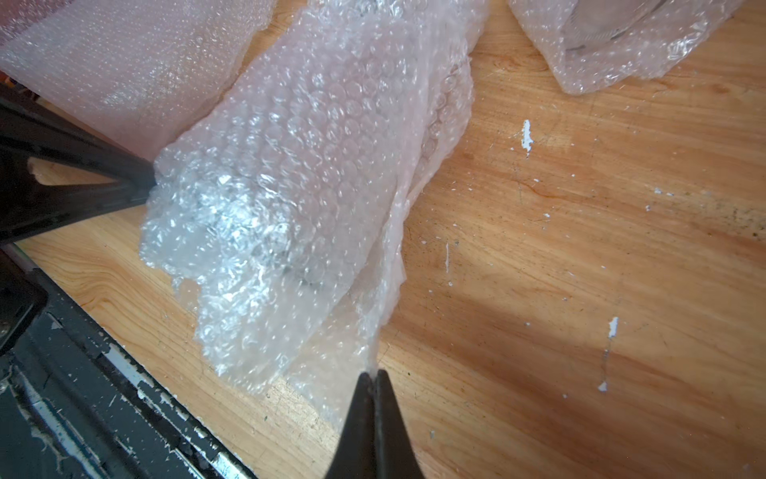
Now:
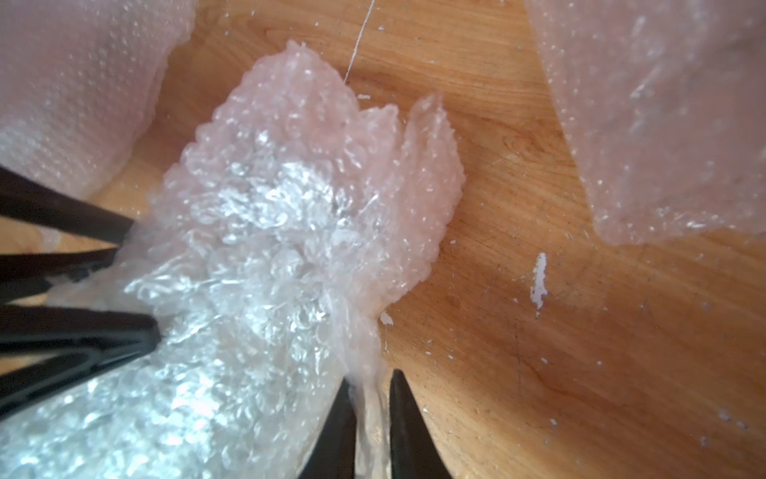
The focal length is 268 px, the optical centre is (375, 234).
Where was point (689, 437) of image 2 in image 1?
[638, 206]
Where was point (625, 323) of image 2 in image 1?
[586, 150]
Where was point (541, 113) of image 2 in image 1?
[516, 46]
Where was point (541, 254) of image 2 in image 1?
[526, 120]
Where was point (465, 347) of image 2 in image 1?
[480, 181]
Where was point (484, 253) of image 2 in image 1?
[487, 125]
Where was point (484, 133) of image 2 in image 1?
[480, 60]
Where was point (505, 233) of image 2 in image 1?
[500, 112]
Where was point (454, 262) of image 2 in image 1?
[467, 133]
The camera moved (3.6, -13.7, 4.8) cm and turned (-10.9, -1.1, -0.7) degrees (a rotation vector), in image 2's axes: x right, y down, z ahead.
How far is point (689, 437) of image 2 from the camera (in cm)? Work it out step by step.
In image 1: (638, 206)
Lens distortion: small, but non-square pixels can throw off triangulation
Depth ≈ 12.4 cm
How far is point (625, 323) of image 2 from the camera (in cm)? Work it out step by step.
In image 1: (586, 150)
Lens distortion: small
Corrected for the turn = (586, 150) rotated by (10.9, 1.1, 0.7) degrees = (614, 91)
Disparity in y = 91 - 323 = -232 px
Pixels from centre = 91 - 234 = -143 px
Depth = (focal length × move down - pixels from centre × move ahead) / disparity = (268 × (-13.7) - (-143) × 4.8) / (-232) = (-3671.6 - (-686.4)) / (-232) = -2985.2 / (-232) = 12.9 cm
